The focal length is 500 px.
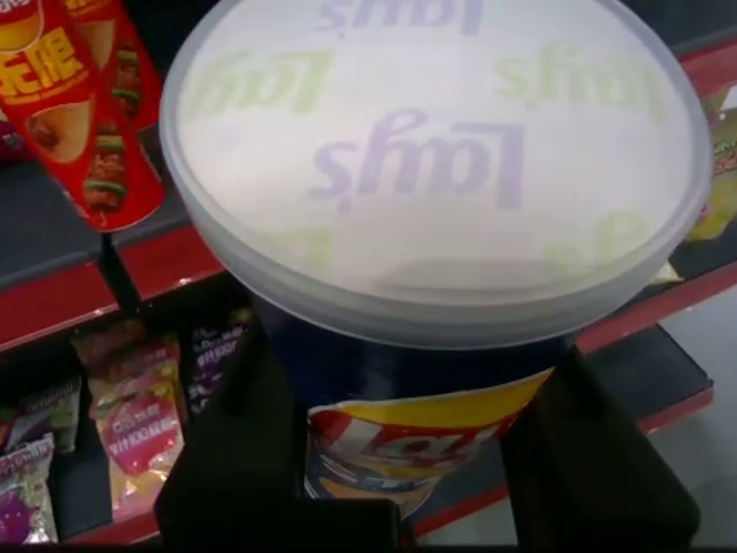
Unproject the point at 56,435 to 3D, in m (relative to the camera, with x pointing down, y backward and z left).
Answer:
(0.233, -0.722, 0.457)

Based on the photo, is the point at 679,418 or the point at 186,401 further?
the point at 679,418

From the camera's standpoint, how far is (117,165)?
0.340 meters

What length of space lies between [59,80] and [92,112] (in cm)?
2.5

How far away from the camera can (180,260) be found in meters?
0.365

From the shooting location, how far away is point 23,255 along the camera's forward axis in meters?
0.365

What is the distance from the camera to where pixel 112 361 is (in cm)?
79.2

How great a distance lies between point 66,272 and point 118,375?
1.544 ft

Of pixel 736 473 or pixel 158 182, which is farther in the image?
pixel 736 473

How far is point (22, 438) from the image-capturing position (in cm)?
72.4

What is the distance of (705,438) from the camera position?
1112 mm

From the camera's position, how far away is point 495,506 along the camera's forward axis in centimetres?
105.8

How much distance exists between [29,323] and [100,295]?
0.053 metres

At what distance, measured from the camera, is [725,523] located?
3.322 feet

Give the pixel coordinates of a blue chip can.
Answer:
[435,146]

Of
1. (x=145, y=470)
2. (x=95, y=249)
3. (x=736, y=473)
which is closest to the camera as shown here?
(x=95, y=249)

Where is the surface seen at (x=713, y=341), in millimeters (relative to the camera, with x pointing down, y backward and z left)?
(162, -1249, -853)

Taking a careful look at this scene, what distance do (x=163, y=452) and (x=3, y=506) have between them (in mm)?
215
